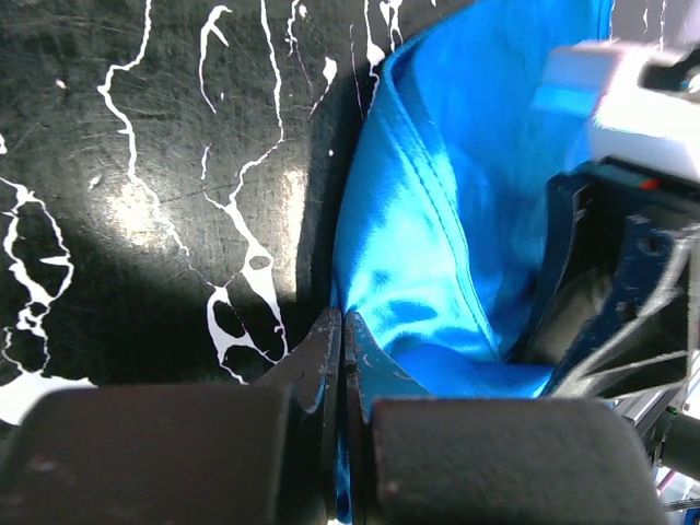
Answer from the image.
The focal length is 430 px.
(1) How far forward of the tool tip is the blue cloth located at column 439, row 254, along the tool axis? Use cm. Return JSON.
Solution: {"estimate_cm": 2.5}
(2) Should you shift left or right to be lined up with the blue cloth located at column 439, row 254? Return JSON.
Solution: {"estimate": "right"}
